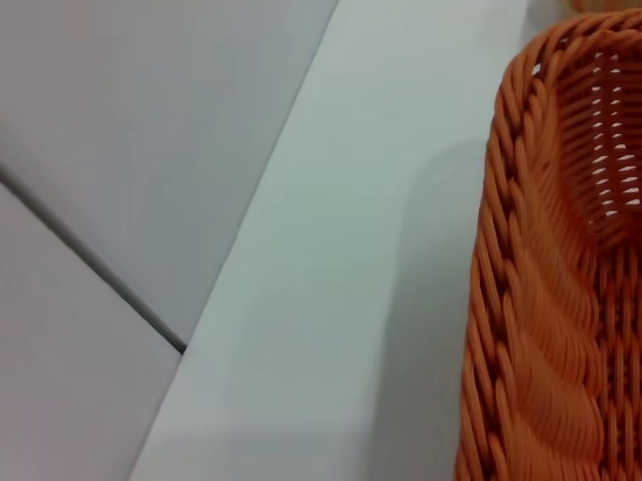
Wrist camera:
Operator: is the camera less than 20 cm away from the point at column 386, row 150
Write 1 for yes and 0 for no.
Robot: 0
Operator: What's the camera's distance to the point at column 155, row 369? Reply in plain English.
Robot: I'd estimate 28.9 cm.
Operator: depth of the point at column 402, row 176
Reply in plain English.
Robot: Around 32.6 cm.
